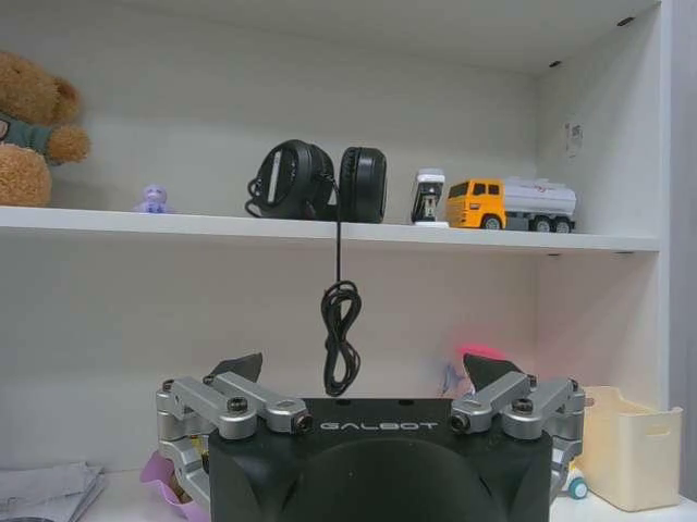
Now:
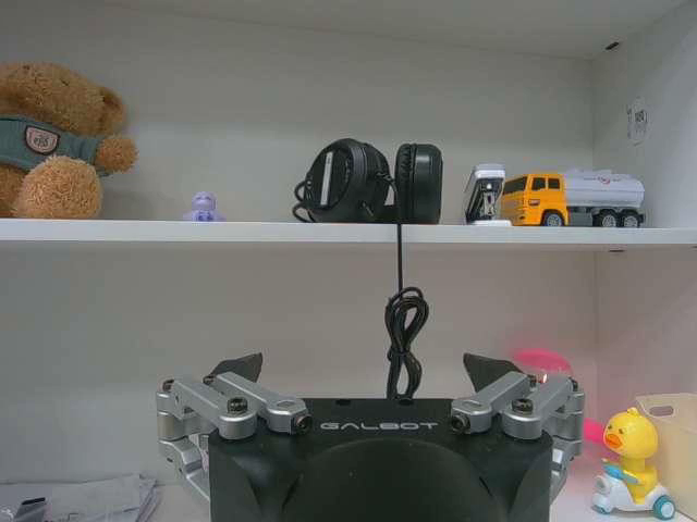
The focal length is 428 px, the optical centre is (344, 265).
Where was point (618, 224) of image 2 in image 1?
[551, 230]
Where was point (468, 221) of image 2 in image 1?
[413, 221]
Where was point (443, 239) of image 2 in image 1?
[381, 238]
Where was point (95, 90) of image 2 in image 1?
[49, 80]
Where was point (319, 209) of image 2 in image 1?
[266, 205]
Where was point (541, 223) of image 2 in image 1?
[481, 226]
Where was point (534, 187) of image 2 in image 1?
[475, 192]
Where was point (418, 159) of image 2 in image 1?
[362, 161]
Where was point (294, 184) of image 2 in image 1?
[248, 180]
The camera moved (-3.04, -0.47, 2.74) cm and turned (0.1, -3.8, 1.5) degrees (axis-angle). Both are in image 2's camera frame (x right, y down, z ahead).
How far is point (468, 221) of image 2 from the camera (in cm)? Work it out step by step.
Match in image 1: (413, 221)
Lens distortion: small
With the camera's turn undone = (413, 221) rotated by (-0.1, 3.8, -1.5) degrees = (441, 219)
Parallax in x = 441 - 468 = -27 px
Pixels from centre = 441 - 344 = 97 px
Depth = (focal length * move right - pixels from centre * move ahead) / parallax = (428 * (-3.04) - 97 * 2.74) / (-27) = (-1301.12 - 265.78) / (-27) = -1566.9 / (-27) = 58.0 cm
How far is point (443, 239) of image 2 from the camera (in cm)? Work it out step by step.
Match in image 1: (381, 238)
Lens distortion: small
With the camera's turn undone = (381, 238) rotated by (-0.1, 3.8, -1.5) degrees = (409, 237)
Parallax in x = 409 - 443 = -34 px
Pixels from centre = 409 - 344 = 65 px
Depth = (focal length * move right - pixels from centre * move ahead) / parallax = (428 * (-3.04) - 65 * 2.74) / (-34) = (-1301.12 - 178.1) / (-34) = -1479.22 / (-34) = 43.5 cm
